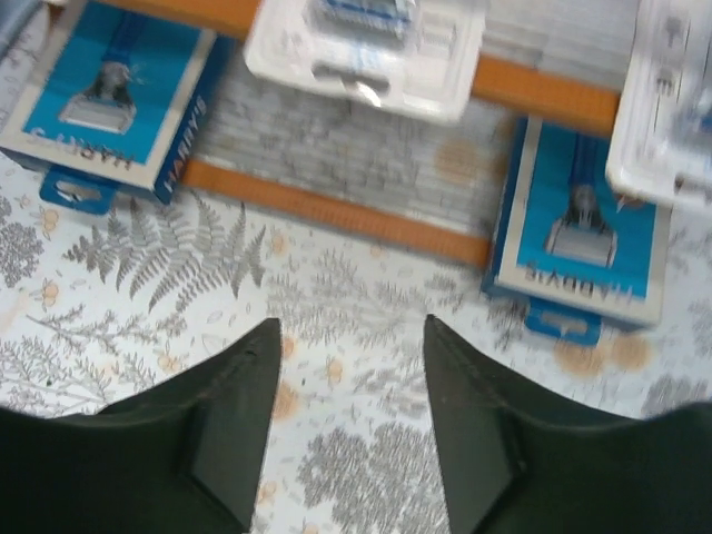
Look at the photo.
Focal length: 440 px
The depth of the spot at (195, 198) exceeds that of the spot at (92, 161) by 6.1 centimeters.
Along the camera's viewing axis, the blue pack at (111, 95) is 30.5 centimeters out.
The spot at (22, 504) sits 4.0 centimeters from the camera.
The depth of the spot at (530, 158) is 30.4 centimeters.
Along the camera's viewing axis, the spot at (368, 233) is 32.8 centimeters out.
